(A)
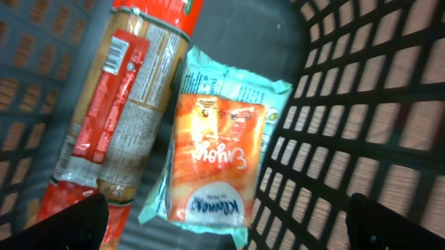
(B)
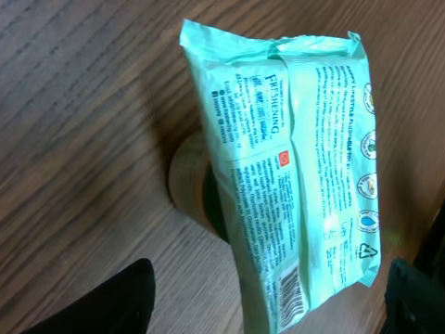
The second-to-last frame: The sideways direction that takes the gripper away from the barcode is right.
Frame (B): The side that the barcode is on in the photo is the right.
